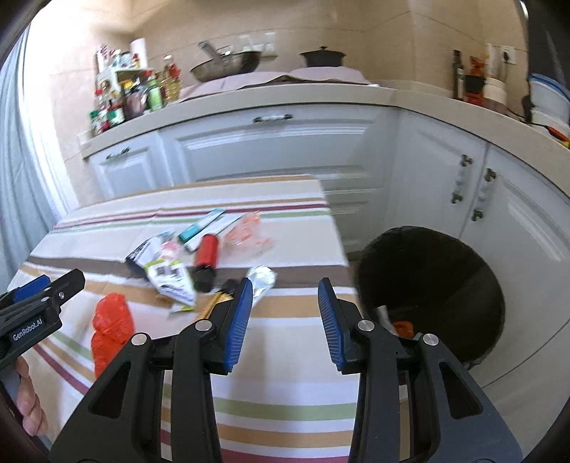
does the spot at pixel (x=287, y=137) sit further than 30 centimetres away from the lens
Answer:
Yes
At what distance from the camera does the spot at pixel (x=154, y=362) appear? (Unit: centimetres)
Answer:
6.1
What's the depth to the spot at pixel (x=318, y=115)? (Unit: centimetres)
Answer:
61.2
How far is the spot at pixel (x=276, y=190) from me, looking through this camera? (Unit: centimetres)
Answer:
37.3
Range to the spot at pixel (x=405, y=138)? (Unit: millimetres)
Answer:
591
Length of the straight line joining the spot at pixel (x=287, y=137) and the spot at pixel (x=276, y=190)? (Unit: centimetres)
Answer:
36.2
